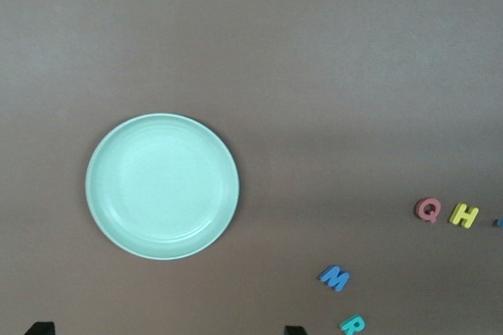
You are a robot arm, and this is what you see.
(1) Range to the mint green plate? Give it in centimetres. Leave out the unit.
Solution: 52.8
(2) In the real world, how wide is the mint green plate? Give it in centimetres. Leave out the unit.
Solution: 20.0
